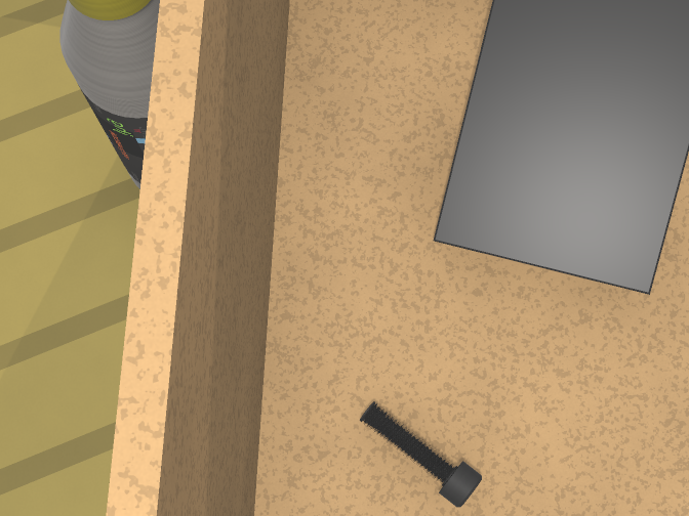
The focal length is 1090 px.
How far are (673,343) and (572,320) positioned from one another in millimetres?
40

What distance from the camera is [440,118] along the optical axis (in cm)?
47.0

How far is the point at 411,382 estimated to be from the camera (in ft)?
1.442

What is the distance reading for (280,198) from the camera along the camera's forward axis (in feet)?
1.512

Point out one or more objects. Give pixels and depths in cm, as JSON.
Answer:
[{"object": "bolt", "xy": [452, 477], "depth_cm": 41.4}, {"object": "box", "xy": [579, 133], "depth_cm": 42.0}]

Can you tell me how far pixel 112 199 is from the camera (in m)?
0.464

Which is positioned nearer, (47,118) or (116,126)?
(116,126)

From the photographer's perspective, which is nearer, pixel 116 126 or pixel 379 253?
pixel 116 126

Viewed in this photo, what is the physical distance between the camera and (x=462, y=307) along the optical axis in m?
0.448

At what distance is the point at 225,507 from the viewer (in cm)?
32.8

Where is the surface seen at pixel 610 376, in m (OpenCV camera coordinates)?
(0.106, 0.047, 0.440)

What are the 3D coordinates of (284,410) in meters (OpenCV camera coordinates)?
(-0.024, 0.061, 0.437)

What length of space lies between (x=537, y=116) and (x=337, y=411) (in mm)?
140

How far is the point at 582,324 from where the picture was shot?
1.462 feet

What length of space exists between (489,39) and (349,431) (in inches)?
6.42

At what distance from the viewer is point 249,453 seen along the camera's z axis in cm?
39.6

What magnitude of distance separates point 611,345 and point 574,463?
50 millimetres

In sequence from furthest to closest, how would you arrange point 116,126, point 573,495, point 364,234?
point 364,234, point 573,495, point 116,126
